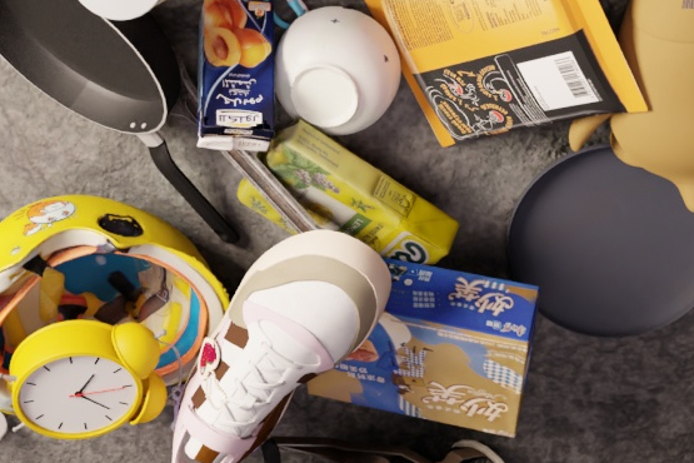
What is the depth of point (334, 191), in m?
1.006
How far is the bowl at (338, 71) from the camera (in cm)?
99.1
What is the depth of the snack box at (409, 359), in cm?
104.4
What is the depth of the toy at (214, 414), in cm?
116.6
